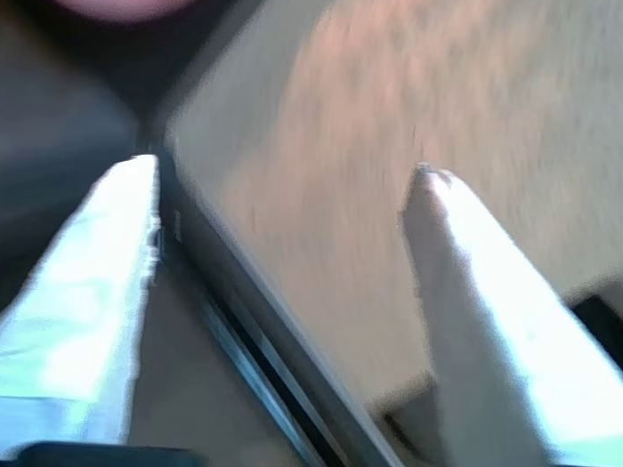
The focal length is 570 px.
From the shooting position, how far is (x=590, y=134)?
0.315 m

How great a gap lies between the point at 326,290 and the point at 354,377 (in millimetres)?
66

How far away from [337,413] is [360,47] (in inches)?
9.84

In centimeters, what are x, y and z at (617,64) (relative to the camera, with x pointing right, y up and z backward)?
(14.9, 8.4, -30.2)

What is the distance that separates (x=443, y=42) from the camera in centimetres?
32.2

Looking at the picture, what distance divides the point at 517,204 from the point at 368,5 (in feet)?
0.458

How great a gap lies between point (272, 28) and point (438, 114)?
0.370 ft

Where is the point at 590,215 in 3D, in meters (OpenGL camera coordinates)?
(0.146, 0.010, -0.327)

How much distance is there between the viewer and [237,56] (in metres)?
0.362

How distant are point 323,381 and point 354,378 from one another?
22 mm

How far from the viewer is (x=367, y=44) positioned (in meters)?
0.334

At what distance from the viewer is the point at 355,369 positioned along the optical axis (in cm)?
40.5

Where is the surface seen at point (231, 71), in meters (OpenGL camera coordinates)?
(-0.053, 0.106, -0.366)

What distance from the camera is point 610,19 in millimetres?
296

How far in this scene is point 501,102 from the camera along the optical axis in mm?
322

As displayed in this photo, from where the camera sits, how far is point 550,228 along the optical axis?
33.5 cm

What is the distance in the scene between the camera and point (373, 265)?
37.7cm

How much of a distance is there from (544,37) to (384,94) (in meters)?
0.085
